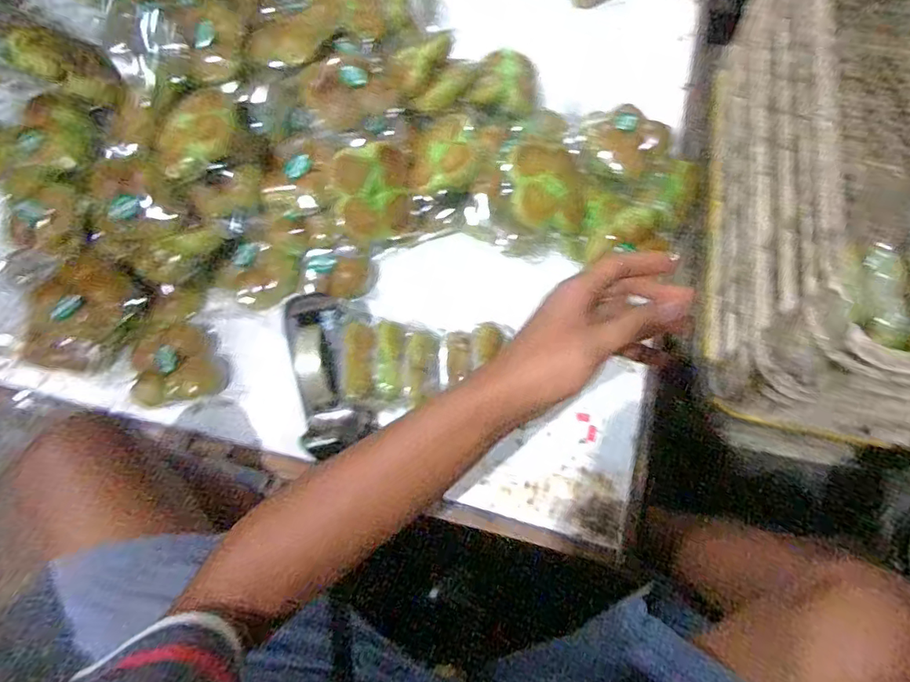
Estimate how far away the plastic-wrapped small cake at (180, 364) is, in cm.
68.9
